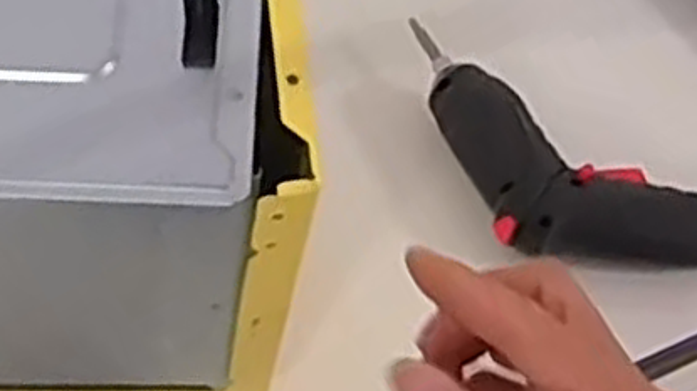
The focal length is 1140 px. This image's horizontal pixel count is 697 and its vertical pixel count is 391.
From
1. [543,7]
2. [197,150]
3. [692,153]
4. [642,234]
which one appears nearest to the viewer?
[197,150]

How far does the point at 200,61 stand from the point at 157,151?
30mm

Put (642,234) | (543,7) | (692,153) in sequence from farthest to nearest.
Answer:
(543,7) → (692,153) → (642,234)

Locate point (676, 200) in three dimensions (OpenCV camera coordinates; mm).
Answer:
(157, 2, 559)

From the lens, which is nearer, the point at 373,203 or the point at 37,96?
the point at 37,96

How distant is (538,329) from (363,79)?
1.049ft

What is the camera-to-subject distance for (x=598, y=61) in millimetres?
688

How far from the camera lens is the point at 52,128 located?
317mm

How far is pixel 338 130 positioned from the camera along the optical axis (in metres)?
0.609

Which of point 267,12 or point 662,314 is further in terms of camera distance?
point 662,314

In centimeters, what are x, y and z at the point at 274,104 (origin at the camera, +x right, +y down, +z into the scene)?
(-2.1, -2.6, 32.2)

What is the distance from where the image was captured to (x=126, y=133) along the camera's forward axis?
1.043 feet

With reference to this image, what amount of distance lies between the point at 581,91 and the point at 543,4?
0.072 m

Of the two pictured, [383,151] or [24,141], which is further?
[383,151]

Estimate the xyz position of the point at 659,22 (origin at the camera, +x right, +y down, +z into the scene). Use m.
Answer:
(0.189, -0.106, 0.707)

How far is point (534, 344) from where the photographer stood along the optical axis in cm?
33.9

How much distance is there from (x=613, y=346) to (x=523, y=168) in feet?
0.682

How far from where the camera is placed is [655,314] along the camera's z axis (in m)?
0.571

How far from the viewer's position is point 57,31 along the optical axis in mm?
330

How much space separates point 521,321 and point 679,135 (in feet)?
1.115

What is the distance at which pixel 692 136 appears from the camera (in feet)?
2.118

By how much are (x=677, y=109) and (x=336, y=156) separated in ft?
0.670

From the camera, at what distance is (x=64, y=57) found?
0.327 meters
